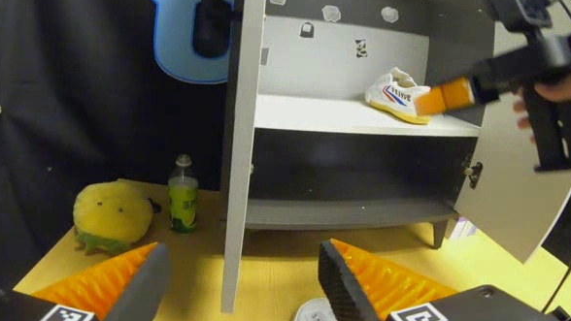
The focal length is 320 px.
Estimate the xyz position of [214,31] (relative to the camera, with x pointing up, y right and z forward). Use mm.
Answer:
(365, -176, 699)

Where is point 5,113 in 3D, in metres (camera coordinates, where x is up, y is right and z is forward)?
(0.104, -0.799, 0.616)

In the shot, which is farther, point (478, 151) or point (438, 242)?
point (438, 242)

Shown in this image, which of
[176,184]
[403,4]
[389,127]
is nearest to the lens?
[389,127]

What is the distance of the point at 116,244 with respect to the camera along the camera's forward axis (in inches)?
20.09

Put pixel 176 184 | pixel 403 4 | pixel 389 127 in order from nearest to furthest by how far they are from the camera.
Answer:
pixel 389 127 < pixel 176 184 < pixel 403 4

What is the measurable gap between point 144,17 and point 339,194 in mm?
680

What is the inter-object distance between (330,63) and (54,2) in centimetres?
78.6

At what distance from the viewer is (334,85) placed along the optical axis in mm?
743

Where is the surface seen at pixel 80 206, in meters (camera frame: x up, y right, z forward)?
(-0.122, -0.392, 0.510)

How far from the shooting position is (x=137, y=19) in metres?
0.65

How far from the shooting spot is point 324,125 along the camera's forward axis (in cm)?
48.4

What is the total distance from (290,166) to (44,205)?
31.24 inches

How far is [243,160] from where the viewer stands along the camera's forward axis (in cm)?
23.0

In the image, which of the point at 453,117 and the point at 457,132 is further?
the point at 453,117

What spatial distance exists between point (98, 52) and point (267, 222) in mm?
643

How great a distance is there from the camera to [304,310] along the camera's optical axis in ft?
1.50

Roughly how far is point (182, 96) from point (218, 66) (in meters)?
0.13

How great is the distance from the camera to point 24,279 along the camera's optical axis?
0.37 m

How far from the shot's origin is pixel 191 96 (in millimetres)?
759

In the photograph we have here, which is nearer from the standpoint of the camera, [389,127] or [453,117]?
[389,127]

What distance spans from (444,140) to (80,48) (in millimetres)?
960

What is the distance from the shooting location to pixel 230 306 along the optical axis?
0.32 metres
